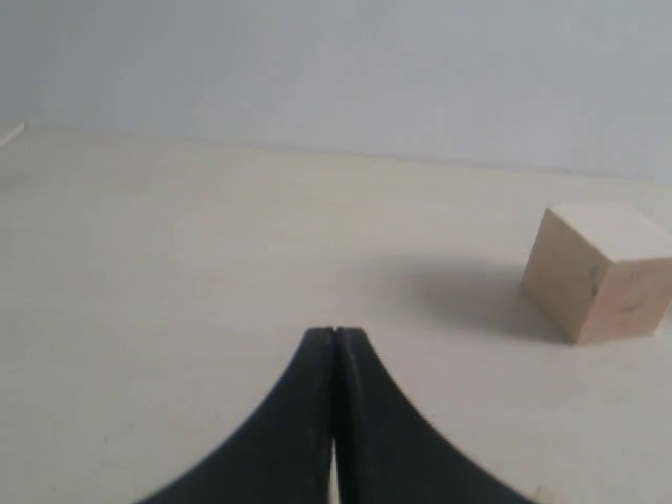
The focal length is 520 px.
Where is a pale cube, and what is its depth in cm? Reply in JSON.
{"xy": [601, 272], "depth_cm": 38.1}
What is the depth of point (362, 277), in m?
0.461
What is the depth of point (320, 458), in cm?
6.9
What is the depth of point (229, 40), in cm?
60.5
